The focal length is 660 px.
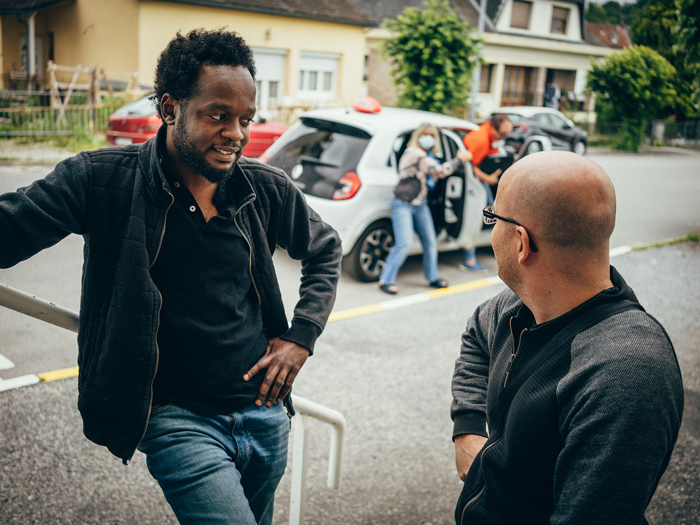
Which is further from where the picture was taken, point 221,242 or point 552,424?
point 221,242

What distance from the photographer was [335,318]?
585 cm

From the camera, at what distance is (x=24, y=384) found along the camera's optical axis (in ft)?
13.5

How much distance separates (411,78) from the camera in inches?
828

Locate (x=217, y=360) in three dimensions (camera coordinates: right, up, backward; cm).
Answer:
(-38, -28, -188)

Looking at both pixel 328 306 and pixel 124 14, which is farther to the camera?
pixel 124 14

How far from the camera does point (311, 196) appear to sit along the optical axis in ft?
22.0

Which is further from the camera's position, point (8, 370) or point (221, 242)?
point (8, 370)

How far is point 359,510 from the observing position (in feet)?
10.5

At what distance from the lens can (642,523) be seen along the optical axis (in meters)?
1.50

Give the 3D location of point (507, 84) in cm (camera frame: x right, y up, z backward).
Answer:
(835, 940, -3494)

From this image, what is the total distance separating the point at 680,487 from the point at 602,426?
2731 mm

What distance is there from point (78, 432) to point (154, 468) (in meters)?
2.07

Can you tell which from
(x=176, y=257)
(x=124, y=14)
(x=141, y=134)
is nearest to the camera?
(x=176, y=257)

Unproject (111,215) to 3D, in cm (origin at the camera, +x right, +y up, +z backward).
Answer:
(-66, 13, -180)

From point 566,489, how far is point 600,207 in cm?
61

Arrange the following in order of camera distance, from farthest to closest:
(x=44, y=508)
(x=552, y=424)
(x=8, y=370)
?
(x=8, y=370)
(x=44, y=508)
(x=552, y=424)

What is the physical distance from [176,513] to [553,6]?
39.0 m

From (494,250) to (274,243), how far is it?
0.79 m

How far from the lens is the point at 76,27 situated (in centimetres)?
2272

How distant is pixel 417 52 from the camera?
66.2 ft

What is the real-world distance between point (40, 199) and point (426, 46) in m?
19.7

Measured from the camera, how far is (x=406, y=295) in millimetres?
6690
